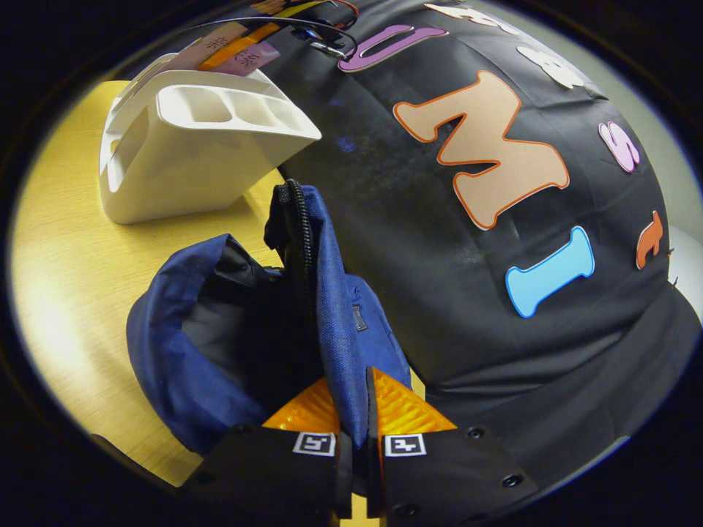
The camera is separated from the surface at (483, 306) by 0.512 m.
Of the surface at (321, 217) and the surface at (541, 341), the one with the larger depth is the surface at (541, 341).
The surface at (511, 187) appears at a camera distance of 0.407 m.
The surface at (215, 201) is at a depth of 0.277 m.
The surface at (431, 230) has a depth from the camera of 0.503 m.
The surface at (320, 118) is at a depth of 0.498 m.
